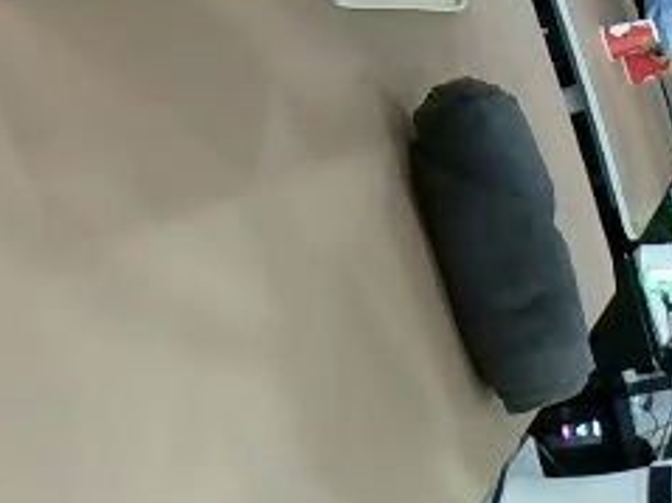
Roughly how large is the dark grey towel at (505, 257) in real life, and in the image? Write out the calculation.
Real size: about 20.9 cm
Opposite edges: (448, 86), (553, 401)
Size in the image = sqrt((553 - 448)^2 + (401 - 86)^2) = 332 px
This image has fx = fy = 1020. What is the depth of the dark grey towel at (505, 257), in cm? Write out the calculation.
Depth = focal length * real size / size in the image = 1020 * 20.9 / 332 = 64.2 cm
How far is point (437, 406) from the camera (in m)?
0.59
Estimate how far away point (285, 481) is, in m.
0.43
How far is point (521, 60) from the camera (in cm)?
96.6
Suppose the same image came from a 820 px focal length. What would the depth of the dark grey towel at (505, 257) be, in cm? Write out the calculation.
Depth = focal length * real size / size in the image = 820 * 20.9 / 332 = 51.6 cm
